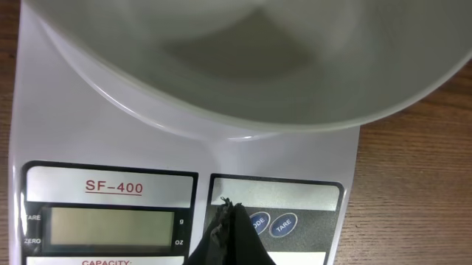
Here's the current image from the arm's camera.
<question>With sorted(objs, key=lambda o: -o.x), would the blank LCD display appear after or before a detection at the image's centre column?</question>
<answer>After</answer>
<question>A curtain drawn sideways across the camera's view hides the TARE button near column 282, row 227 sooner than the blank LCD display. Was it drawn from the right or left?</question>
<answer>Right</answer>
<question>In an upside-down mirrored copy of this picture, flipped only top to bottom, which half holds the part of the small white digital scale near column 120, row 183: left or right?</question>
<answer>Left</answer>
